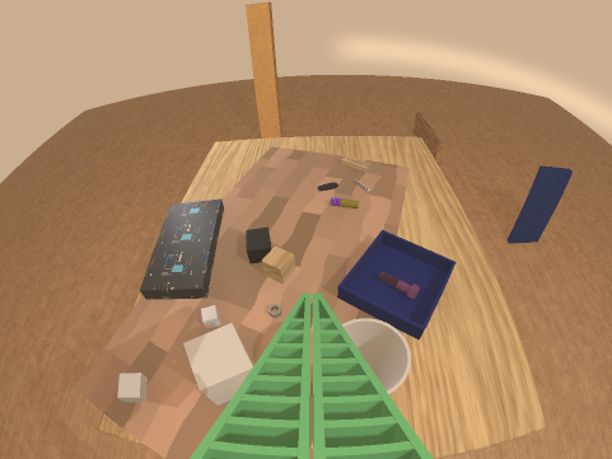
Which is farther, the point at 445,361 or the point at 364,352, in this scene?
the point at 445,361

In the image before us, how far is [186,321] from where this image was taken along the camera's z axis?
1.241ft

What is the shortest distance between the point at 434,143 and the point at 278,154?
184.6 cm

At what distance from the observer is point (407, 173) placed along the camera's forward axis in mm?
608

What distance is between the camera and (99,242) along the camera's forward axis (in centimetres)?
178.1

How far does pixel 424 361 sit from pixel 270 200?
38.2 cm

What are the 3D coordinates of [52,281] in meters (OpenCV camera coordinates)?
(-1.695, 0.352, 1.522)

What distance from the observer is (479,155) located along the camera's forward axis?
2.354 metres

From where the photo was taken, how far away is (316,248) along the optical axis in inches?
18.35

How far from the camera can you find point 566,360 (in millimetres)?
989

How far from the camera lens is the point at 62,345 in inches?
47.16

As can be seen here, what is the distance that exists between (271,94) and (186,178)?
970mm

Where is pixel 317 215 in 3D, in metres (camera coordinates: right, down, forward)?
(0.020, -0.024, 0.523)

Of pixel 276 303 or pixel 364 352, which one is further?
pixel 276 303

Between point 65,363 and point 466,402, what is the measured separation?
173.6cm

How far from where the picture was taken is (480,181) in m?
2.065

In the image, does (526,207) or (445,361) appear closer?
(445,361)
